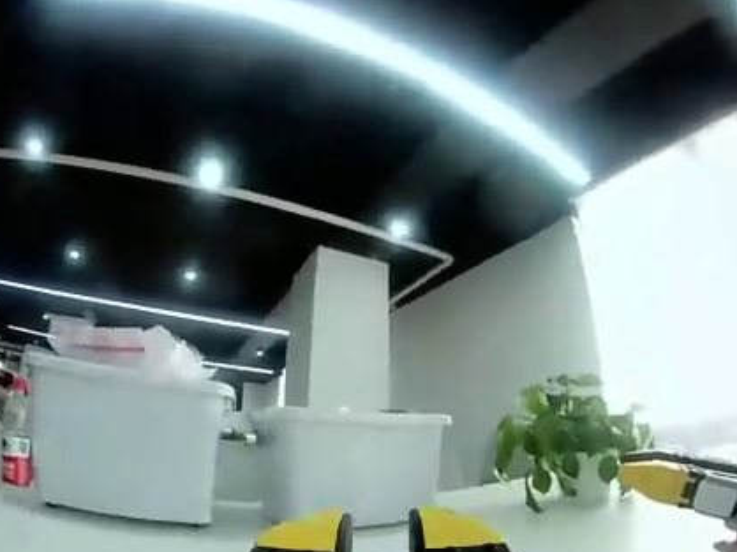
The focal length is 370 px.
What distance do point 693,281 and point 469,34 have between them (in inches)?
76.97

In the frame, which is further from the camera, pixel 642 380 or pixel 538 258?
pixel 538 258

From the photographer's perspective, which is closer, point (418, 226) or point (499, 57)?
point (499, 57)

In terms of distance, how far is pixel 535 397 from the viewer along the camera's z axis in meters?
0.811

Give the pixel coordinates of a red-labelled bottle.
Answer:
[20, 455]

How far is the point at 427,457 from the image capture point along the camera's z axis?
0.714 metres

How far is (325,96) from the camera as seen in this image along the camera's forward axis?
2.222m

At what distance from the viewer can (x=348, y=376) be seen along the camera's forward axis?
116.51 inches

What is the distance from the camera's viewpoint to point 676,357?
64.46 inches

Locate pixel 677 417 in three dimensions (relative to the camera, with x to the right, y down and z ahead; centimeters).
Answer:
(182.4, 74.8, 149.9)

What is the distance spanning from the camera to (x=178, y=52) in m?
1.791

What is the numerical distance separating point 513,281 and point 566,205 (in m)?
0.827

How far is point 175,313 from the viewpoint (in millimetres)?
4696

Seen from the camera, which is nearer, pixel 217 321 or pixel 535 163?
pixel 535 163

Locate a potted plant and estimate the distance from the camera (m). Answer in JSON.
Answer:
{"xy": [565, 438], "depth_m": 0.679}

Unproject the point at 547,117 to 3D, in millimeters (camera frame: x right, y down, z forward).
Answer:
(1151, -1091, 2103)

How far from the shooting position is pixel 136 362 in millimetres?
562

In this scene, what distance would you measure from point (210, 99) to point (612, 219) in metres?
2.945

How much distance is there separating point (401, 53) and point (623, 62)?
4.522 ft
